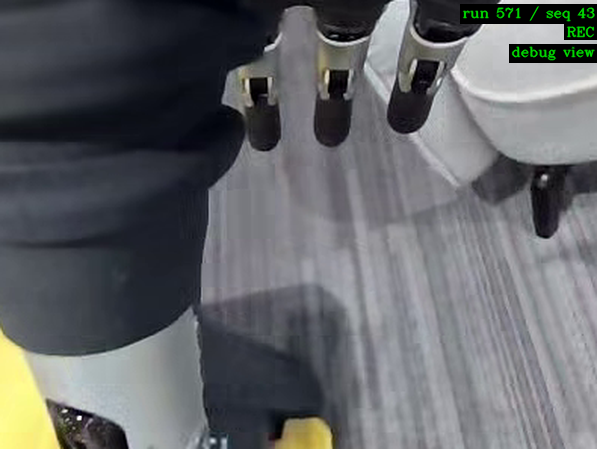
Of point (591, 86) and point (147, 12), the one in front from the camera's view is point (147, 12).
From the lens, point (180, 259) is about 6.7 cm away.
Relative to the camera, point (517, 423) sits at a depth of 55.5 cm.
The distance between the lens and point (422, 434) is 59.9 cm.
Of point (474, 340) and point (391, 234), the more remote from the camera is point (391, 234).
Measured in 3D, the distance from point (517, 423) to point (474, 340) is 10.6 cm.
